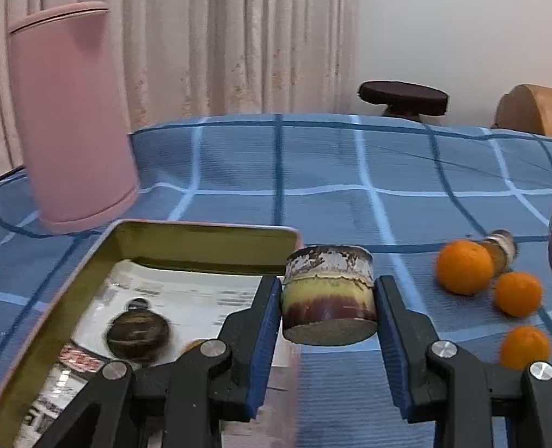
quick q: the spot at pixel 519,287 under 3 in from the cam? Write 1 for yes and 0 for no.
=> 0
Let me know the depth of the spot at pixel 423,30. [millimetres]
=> 2057 mm
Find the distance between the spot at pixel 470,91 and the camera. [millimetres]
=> 2112 mm
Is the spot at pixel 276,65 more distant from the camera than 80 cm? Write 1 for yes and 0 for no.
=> 1
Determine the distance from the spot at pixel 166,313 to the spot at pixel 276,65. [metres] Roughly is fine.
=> 1.68 m
